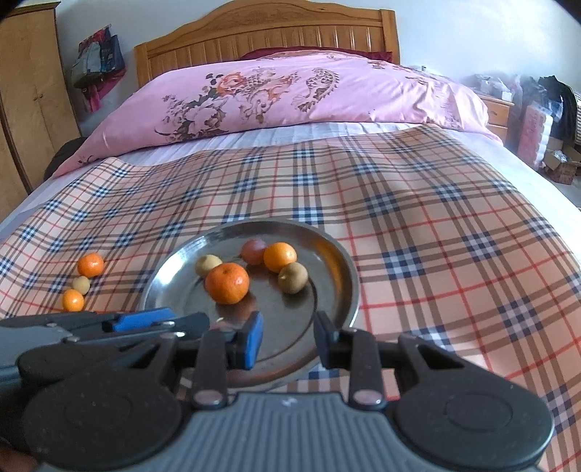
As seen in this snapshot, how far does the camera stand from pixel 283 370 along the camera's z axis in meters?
0.198

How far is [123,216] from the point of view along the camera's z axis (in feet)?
1.492

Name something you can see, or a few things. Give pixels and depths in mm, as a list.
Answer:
- tangerine (227, 283): 249 mm
- pink quilt (290, 97): 725 mm

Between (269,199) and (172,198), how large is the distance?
20.5 cm

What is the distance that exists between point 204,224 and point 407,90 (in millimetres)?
838

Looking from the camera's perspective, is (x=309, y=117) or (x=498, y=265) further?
(x=309, y=117)

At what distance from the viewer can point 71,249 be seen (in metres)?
0.390

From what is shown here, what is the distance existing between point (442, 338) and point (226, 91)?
849mm

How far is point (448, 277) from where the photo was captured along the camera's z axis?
0.803ft

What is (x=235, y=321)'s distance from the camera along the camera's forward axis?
25.1cm

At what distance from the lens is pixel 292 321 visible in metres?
0.246

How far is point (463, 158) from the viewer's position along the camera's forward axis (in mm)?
390

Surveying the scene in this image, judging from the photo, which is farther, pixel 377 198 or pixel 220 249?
pixel 377 198

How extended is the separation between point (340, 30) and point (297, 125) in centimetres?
139.5

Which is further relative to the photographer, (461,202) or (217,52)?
(217,52)

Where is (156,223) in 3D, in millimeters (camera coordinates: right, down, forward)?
(-222, -53, 410)

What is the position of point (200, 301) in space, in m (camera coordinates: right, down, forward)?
(-0.094, 0.049, 0.274)

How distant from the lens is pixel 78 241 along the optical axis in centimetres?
40.8
